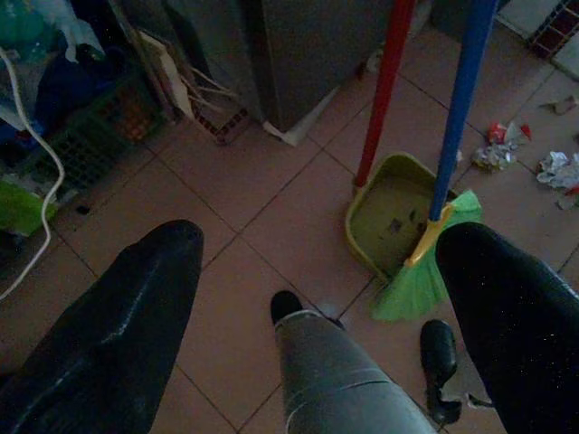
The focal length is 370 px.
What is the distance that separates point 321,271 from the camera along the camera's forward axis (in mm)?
807

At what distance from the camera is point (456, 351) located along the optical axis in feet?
2.453

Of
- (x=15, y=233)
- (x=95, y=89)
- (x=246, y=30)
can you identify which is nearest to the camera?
(x=246, y=30)

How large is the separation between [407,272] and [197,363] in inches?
18.20

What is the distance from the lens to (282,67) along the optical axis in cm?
60.8

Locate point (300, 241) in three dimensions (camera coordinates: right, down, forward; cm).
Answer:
(1.9, 5.4, 82.5)

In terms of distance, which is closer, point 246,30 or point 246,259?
point 246,30

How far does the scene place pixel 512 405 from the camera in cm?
6.8

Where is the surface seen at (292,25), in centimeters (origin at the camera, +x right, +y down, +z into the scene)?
(0.1, -28.8, 54.9)

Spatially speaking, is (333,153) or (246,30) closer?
(246,30)

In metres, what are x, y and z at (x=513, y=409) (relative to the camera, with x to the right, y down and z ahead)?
(0.041, 0.035, 0.067)

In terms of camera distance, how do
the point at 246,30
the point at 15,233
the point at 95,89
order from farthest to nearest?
the point at 15,233
the point at 95,89
the point at 246,30

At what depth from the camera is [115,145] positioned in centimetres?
77.1

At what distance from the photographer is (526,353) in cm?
6.5

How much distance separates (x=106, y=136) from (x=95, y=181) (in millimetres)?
124

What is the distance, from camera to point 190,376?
0.747 meters

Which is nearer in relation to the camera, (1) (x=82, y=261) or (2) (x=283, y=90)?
(2) (x=283, y=90)

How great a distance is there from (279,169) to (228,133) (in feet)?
0.489

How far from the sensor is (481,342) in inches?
3.13

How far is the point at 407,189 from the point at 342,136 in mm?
200

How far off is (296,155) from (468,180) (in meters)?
0.404

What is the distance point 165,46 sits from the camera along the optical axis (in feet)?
2.193

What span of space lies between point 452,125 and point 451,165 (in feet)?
0.268
